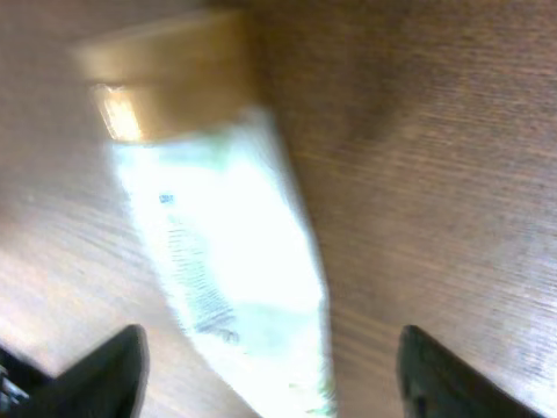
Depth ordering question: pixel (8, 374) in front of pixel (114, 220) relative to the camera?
no
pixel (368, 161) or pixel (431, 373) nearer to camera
pixel (431, 373)
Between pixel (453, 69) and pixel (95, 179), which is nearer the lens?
pixel (453, 69)
